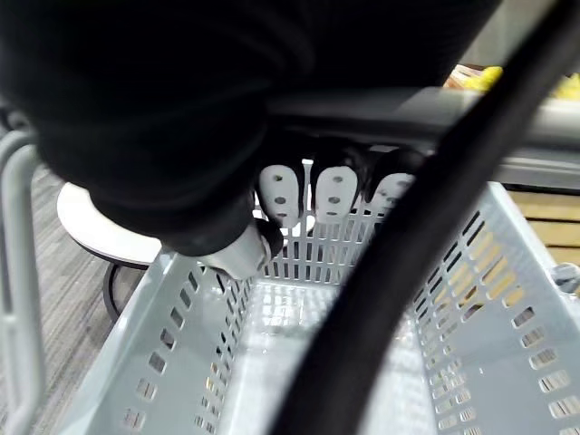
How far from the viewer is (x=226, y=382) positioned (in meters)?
0.271

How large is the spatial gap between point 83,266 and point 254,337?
95.5 centimetres

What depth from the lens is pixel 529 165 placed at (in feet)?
0.235

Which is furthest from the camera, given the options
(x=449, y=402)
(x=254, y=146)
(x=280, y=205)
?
(x=449, y=402)

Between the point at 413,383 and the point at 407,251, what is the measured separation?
1.072ft

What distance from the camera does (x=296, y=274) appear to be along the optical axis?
35.6 cm

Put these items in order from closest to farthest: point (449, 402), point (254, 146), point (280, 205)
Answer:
point (254, 146), point (280, 205), point (449, 402)

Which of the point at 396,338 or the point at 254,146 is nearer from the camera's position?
the point at 254,146

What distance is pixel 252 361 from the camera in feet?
0.971

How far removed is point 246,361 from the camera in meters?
0.296

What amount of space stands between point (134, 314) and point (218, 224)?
94mm

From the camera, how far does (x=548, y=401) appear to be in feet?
0.492

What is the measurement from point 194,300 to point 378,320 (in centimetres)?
17.2

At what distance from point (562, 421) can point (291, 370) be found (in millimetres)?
209

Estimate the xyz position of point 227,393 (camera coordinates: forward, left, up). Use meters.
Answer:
(0.275, 0.055, -0.167)

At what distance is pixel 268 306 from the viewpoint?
1.107 ft

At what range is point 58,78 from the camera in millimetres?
43

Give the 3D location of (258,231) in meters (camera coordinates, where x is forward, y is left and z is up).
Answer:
(0.098, 0.009, -0.001)

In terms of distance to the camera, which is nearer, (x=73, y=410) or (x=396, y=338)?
(x=73, y=410)

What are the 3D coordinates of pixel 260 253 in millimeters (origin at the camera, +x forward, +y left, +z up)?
(100, 8, -9)

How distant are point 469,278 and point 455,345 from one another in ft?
0.216

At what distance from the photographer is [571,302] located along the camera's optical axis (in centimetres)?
14.7

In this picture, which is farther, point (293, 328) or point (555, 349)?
point (293, 328)
